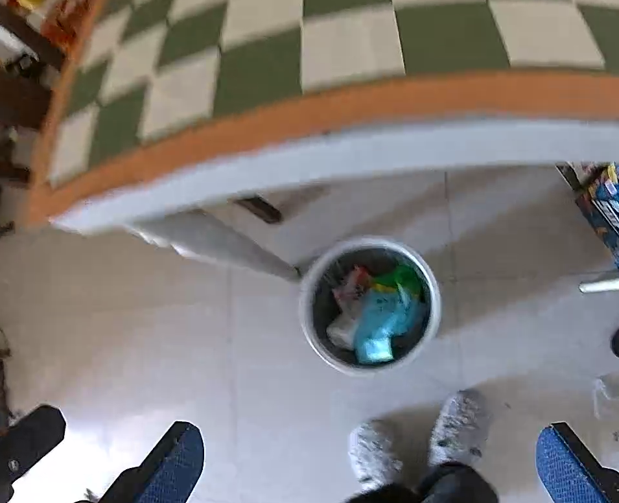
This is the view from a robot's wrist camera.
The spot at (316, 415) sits 92.2 centimeters from the camera.
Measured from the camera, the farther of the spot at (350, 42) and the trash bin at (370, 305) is the trash bin at (370, 305).
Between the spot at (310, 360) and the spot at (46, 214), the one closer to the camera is the spot at (46, 214).
